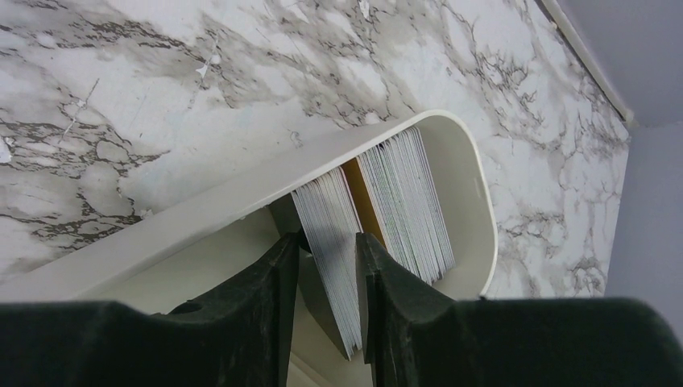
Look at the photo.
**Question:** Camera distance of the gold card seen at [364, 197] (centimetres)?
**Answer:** 16.6 cm

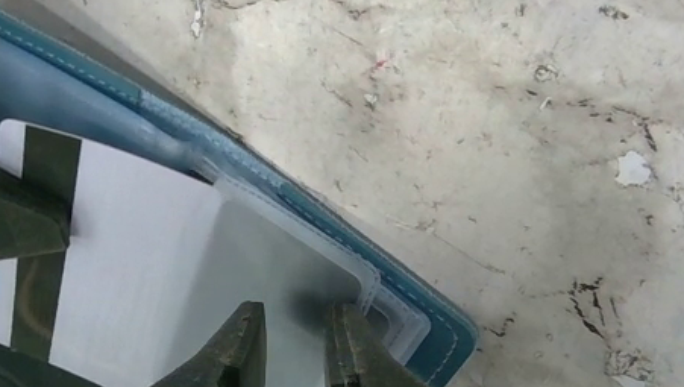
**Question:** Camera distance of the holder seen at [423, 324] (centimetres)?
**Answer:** 14.6 cm

